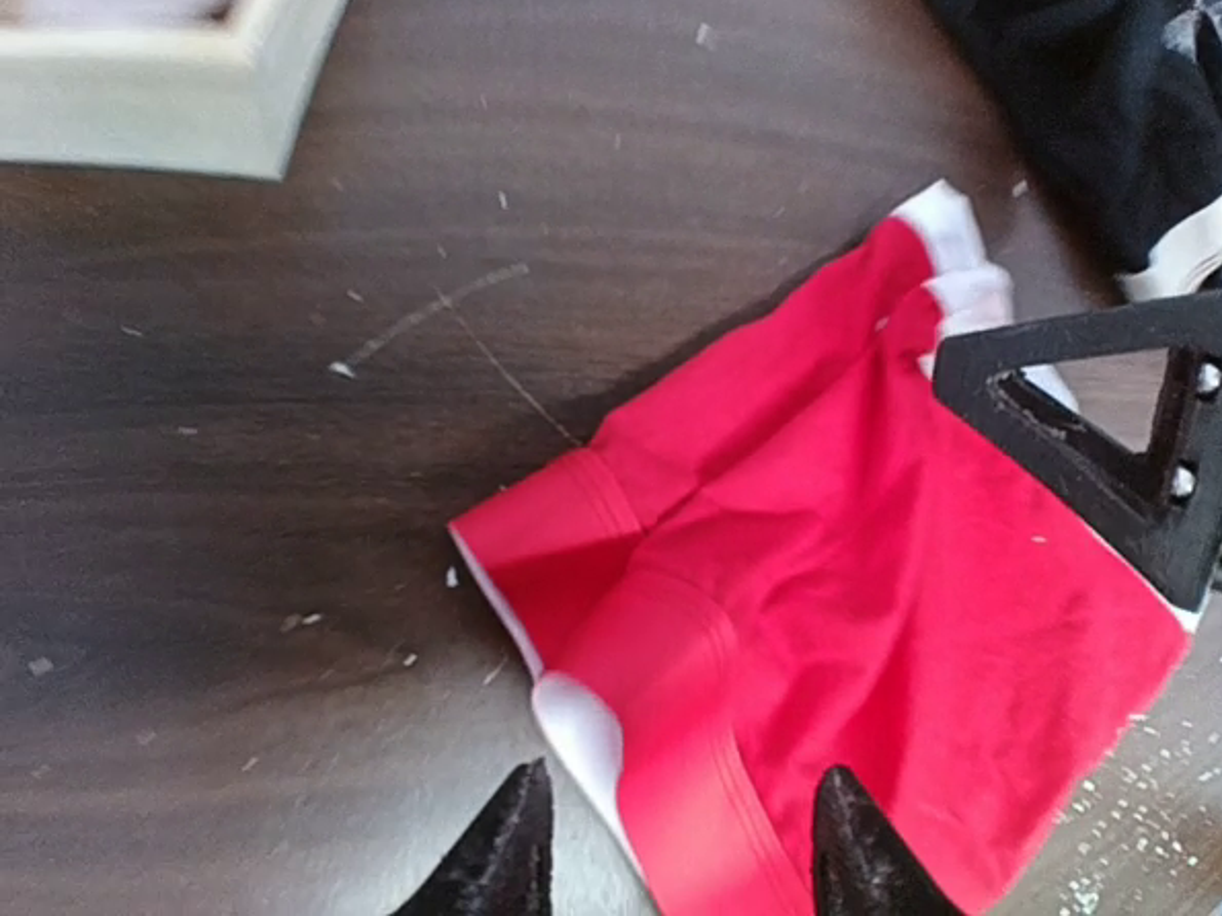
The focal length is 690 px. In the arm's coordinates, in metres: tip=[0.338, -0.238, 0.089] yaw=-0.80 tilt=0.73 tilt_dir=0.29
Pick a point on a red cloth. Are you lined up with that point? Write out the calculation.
Red cloth: at (795, 576)
Spot straight below the gripper: (607, 738)
Gap right in the picture: about 0.052 m
Gap up in the picture: about 0.033 m
Picture right, in the arm's axes = (cos(yaw), sin(yaw)) = (cos(-0.80), sin(-0.80)) = (0.697, -0.717)
Picture up, in the arm's axes = (-sin(yaw), cos(yaw)) = (0.717, 0.697)
Move = gap right * picture right + gap up * picture up = 0.052 * (0.697, -0.717) + 0.033 * (0.717, 0.697) = (0.060, -0.014) m
Goal = tip + move = (0.338, -0.238) + (0.060, -0.014) = (0.398, -0.252) m
Length of the move = sqrt(0.060^2 + (-0.014)^2) = 0.062 m
Lined up (within 0.02 m)? 0.062 >= 0.02, so no
